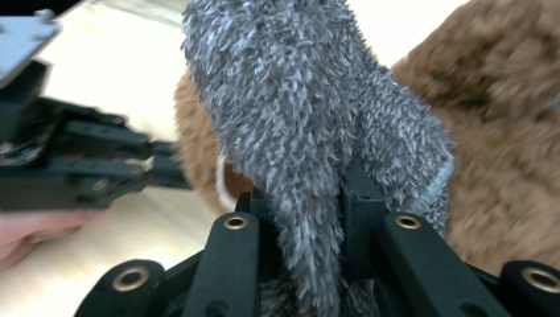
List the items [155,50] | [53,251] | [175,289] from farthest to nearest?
1. [155,50]
2. [53,251]
3. [175,289]

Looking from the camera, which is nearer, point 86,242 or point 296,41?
point 296,41

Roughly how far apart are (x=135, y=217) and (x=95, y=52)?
229 mm

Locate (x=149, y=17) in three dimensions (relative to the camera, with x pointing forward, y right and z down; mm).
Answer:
(361, -164, -178)

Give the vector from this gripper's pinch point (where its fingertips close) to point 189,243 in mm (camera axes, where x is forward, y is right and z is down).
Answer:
(105, -77, 58)

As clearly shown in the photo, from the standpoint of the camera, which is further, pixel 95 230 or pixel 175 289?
pixel 95 230

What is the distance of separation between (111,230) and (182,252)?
0.07 m

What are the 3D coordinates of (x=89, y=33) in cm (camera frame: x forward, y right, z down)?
(35.9, -24.0, -15.7)

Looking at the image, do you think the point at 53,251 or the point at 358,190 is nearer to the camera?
the point at 358,190

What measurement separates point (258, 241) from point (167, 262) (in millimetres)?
175

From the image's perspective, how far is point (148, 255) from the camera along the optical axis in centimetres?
21.5

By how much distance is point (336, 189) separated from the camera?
0.08 metres

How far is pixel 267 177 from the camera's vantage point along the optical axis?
7.6cm

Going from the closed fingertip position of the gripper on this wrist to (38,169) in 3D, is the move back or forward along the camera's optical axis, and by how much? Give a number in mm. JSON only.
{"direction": "forward", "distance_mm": 33}

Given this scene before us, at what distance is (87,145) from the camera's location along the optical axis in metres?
0.17

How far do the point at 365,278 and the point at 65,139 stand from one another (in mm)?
177

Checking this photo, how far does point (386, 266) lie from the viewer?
0.07 m

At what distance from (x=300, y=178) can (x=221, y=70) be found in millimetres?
37

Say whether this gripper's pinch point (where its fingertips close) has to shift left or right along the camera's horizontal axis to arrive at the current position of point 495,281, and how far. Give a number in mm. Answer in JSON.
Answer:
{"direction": "right", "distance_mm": 38}

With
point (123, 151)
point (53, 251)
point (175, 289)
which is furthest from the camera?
point (53, 251)

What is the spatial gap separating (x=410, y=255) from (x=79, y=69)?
0.39 metres

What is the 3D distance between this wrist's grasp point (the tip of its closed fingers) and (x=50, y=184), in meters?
0.13

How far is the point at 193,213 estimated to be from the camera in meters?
0.23

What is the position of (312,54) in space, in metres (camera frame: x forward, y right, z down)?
(0.079, 0.009, -0.029)

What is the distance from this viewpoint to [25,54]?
4.88 inches

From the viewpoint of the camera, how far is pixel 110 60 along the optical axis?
1.082 ft

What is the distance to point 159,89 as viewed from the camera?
0.982 feet
